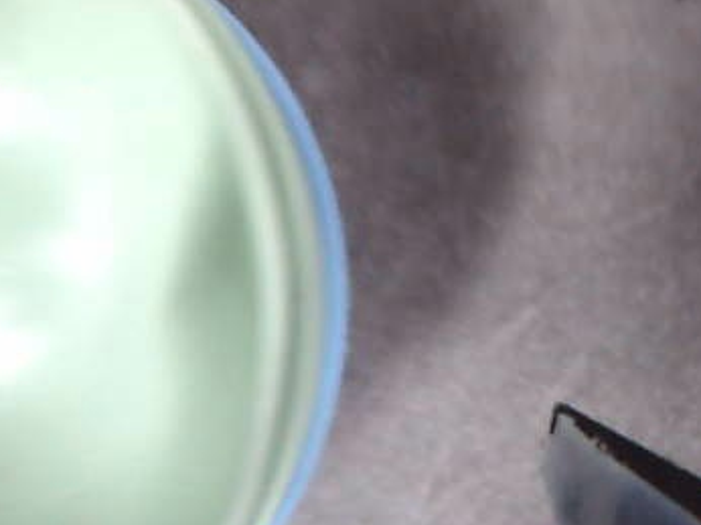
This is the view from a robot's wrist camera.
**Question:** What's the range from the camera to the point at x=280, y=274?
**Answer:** 152mm.

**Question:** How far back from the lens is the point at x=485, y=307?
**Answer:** 197mm.

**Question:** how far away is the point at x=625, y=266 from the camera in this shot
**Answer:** 192mm.

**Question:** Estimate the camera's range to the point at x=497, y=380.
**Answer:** 197mm.

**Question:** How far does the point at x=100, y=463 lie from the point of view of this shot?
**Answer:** 188mm.

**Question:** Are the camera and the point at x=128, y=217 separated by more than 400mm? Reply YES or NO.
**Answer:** NO.

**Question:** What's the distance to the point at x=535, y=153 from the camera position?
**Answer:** 194mm.

